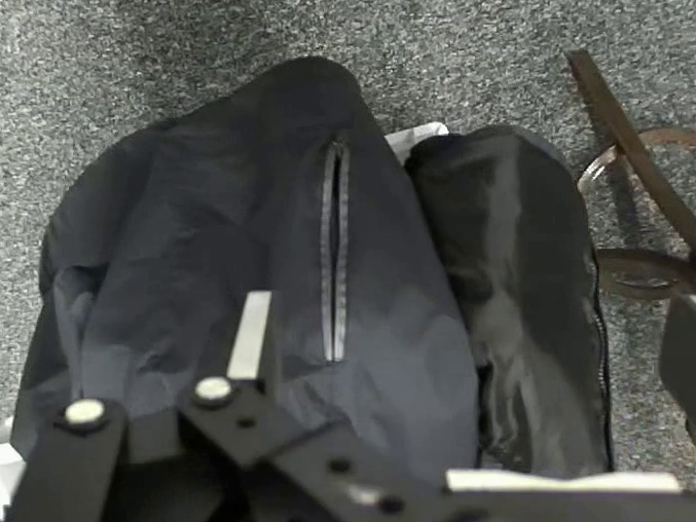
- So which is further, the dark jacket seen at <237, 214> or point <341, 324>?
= dark jacket seen at <237, 214>
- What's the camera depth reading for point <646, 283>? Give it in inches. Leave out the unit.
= 45.6
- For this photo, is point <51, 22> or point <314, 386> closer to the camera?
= point <314, 386>
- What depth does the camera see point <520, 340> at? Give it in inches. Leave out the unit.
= 17.1
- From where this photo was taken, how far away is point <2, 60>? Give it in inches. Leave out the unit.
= 44.2
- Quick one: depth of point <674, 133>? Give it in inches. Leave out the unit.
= 40.7
